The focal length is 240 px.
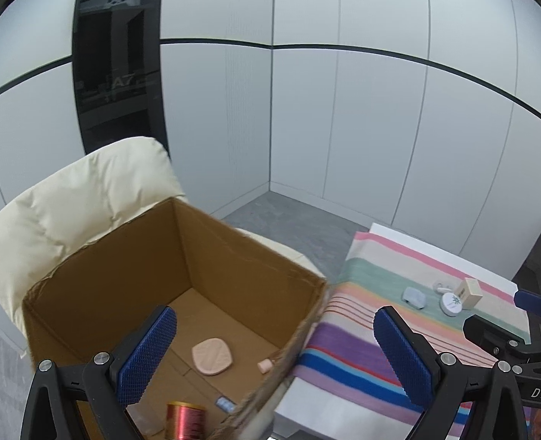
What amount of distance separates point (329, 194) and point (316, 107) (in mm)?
546

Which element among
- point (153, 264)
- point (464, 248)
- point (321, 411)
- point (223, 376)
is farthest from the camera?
point (464, 248)

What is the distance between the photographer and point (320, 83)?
1.13 m

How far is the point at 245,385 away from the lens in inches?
11.79

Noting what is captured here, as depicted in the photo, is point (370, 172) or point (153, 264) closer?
point (153, 264)

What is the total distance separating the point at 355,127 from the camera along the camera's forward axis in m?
1.14

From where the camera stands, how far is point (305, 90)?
120.2 cm

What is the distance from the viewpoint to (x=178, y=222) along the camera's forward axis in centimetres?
36.9

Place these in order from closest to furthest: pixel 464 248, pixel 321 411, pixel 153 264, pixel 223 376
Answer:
1. pixel 321 411
2. pixel 223 376
3. pixel 153 264
4. pixel 464 248

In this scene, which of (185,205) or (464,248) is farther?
(464,248)

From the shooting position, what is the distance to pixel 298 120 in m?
1.33

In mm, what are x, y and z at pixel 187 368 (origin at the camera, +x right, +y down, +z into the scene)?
(-140, 245, 319)

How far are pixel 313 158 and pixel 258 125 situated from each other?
397mm

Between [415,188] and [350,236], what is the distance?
466mm

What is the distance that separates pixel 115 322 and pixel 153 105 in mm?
841

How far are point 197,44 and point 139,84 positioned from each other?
330 mm

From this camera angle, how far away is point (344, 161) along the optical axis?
4.166 ft

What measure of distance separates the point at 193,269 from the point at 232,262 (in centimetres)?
13.5

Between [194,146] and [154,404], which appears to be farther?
[194,146]

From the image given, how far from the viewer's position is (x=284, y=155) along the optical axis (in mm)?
1516

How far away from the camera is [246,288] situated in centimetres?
33.8

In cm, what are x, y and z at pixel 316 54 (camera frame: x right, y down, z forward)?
(24.7, -91.6, 104.6)

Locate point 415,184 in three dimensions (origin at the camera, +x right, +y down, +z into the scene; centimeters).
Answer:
(75.5, -20.3, 106.0)
